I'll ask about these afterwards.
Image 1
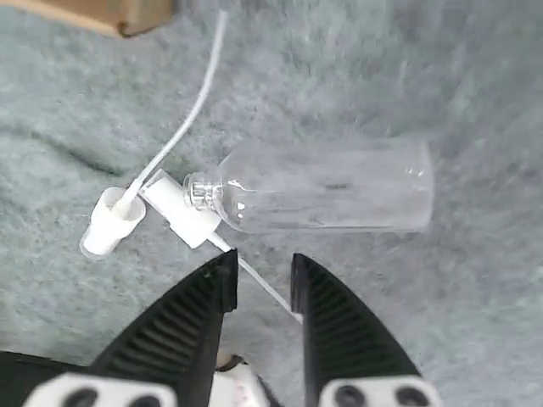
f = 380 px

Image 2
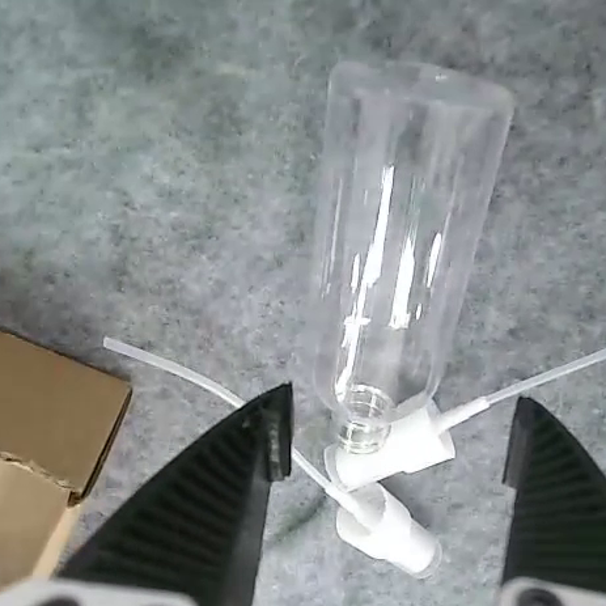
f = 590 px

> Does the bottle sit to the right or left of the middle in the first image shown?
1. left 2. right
2. right
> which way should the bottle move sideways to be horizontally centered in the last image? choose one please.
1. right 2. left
2. left
